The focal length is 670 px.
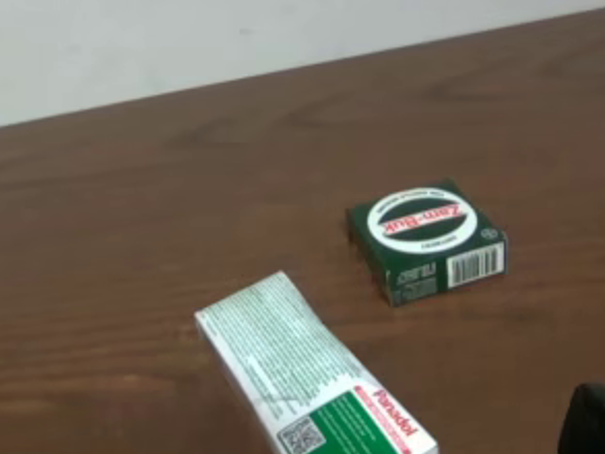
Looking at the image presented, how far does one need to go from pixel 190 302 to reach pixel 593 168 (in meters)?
0.254

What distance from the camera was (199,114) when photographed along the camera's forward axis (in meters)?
0.558

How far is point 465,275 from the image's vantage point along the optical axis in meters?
0.349

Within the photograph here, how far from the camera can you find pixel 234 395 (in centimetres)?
31.4

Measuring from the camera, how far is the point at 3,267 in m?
0.418

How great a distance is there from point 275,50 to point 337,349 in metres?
0.372

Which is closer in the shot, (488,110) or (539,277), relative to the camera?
(539,277)

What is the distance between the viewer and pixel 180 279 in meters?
0.386

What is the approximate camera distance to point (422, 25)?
599mm

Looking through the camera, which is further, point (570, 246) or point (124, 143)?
point (124, 143)

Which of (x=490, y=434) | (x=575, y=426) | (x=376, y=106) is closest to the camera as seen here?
(x=575, y=426)

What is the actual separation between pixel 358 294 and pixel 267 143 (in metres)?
0.182

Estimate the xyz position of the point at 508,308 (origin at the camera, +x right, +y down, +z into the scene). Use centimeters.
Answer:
(9.8, 3.9, 33.9)

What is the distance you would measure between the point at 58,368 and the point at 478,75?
38.4 cm

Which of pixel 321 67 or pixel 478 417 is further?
pixel 321 67

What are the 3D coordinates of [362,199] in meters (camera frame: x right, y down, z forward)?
(0.036, -0.018, 0.428)

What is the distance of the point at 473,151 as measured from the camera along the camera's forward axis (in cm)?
45.4

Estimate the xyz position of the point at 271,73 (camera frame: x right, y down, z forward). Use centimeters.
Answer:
(-2.9, -14.0, 60.4)

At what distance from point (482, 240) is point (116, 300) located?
0.657 feet

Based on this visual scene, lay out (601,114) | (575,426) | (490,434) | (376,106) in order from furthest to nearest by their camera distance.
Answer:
(376,106) → (601,114) → (490,434) → (575,426)

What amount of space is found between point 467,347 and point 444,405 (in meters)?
0.035

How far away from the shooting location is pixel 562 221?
38.5 centimetres

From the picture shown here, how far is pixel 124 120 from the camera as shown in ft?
1.864
